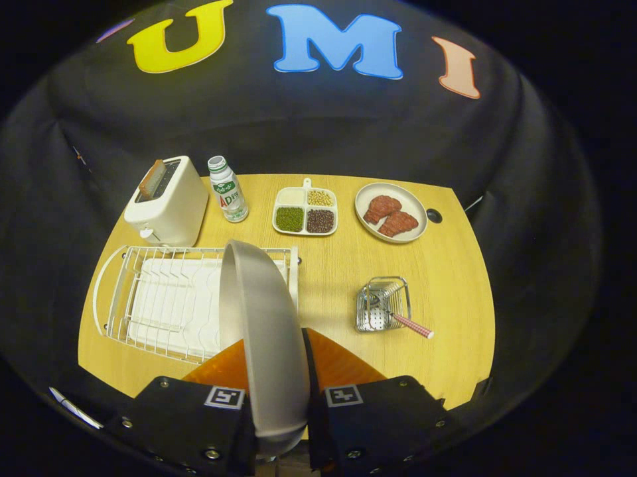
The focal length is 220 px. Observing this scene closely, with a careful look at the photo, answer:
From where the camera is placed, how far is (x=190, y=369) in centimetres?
29.8

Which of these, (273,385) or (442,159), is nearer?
(273,385)

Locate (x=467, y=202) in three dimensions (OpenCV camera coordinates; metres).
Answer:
(0.751, -0.211, 0.883)

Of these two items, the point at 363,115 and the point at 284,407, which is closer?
the point at 284,407

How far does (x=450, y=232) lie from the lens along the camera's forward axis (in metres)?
0.558

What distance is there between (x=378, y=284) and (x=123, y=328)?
581mm

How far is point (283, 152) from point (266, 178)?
0.390ft

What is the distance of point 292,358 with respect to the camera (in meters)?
0.077

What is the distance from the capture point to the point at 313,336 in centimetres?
12.0

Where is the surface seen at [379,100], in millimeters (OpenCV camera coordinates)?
(195, -453, 484)

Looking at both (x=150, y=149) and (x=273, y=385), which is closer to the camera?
(x=273, y=385)

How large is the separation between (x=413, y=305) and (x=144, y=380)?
0.630 metres

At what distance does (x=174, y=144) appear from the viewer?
1.706 feet

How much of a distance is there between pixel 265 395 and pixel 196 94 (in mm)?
690

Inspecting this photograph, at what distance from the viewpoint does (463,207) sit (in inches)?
36.05

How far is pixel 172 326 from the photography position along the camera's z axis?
0.341 meters

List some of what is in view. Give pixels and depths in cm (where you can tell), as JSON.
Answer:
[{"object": "small metal basket", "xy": [381, 305], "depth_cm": 39.1}, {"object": "small bottle", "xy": [227, 189], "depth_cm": 40.9}, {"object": "round grey plate", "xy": [265, 331], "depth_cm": 7.9}, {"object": "white wire dish rack", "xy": [168, 301]}, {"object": "white toaster", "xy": [167, 203], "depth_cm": 33.2}, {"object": "red-checked-handled spoon", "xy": [411, 324]}]

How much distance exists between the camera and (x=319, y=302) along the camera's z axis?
0.417 meters
